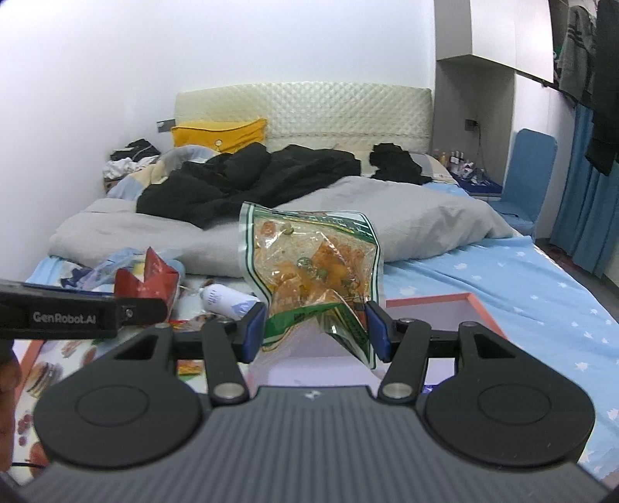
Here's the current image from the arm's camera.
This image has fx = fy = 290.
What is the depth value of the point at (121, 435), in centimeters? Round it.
Somewhere near 4 centimeters.
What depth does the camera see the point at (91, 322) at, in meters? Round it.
0.09 meters or so.
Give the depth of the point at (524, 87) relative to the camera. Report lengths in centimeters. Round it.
About 125 centimeters.
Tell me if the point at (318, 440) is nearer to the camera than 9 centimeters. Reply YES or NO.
YES
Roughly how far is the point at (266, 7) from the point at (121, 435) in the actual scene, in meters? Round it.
About 2.18 meters.
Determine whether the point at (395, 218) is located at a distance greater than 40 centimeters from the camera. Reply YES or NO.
YES
